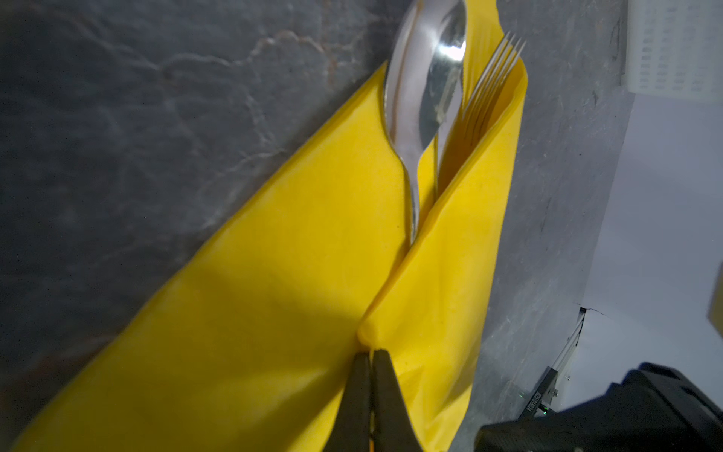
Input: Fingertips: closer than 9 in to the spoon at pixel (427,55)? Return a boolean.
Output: true
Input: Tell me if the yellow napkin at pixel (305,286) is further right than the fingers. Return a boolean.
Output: false
